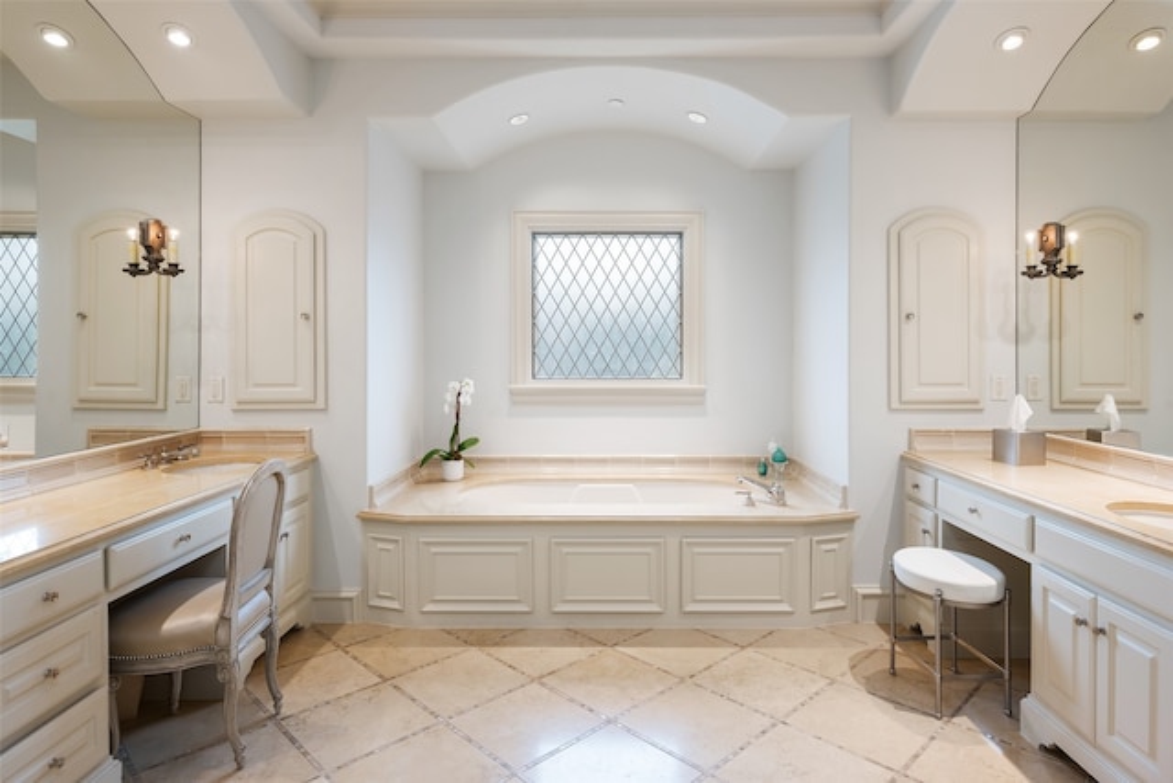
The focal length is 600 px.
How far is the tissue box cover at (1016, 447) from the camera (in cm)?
257.0
